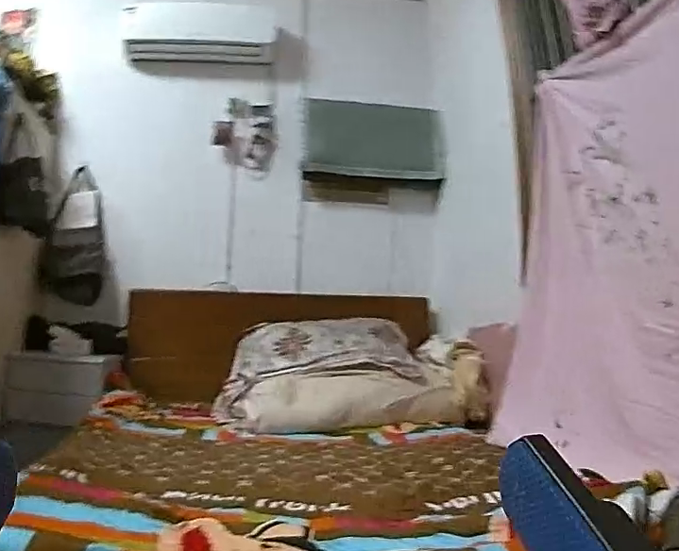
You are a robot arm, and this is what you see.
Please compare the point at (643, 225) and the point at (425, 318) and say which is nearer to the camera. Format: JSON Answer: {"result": "point at (643, 225)"}
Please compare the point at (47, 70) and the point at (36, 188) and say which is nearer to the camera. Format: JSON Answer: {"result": "point at (36, 188)"}
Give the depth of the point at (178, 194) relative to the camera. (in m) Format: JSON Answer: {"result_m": 2.71}
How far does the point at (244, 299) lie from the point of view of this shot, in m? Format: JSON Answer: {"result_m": 2.63}
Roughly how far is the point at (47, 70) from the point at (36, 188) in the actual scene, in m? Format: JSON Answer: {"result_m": 1.12}
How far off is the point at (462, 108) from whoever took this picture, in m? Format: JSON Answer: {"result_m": 2.63}
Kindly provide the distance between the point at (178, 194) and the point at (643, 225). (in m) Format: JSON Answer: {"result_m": 2.08}
